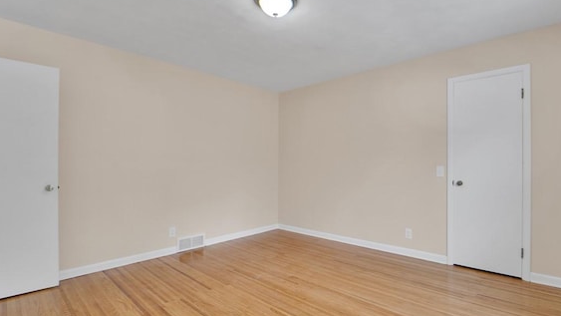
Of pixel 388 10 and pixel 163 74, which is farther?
pixel 163 74

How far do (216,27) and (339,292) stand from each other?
279 centimetres

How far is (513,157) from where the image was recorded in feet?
9.30

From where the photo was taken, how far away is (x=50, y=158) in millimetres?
2816

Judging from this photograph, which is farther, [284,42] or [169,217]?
[169,217]

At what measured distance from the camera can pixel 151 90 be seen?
3704mm

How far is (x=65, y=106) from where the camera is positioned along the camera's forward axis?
3085mm

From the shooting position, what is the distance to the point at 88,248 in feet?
10.4

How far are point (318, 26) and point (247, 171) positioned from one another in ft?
8.81

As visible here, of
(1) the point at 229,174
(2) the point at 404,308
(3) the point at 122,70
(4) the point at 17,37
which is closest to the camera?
(2) the point at 404,308

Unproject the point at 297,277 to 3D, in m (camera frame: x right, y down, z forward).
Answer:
(0.18, 1.26, 2.96)

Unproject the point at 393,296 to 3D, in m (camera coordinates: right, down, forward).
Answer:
(1.01, 1.25, 2.49)

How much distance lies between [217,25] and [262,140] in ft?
8.10

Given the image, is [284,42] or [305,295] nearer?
[305,295]

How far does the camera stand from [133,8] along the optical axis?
255 centimetres

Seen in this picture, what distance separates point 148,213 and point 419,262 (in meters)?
3.37

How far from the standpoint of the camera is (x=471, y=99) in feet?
10.2

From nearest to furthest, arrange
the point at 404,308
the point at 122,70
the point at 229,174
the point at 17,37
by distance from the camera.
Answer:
1. the point at 404,308
2. the point at 17,37
3. the point at 122,70
4. the point at 229,174

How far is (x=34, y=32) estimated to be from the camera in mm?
2942

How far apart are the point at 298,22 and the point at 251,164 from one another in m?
2.66

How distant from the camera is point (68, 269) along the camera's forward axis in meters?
3.01

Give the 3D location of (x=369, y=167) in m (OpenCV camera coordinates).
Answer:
(1.28, 0.14, 4.04)

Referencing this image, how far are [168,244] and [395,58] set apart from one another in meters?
3.77
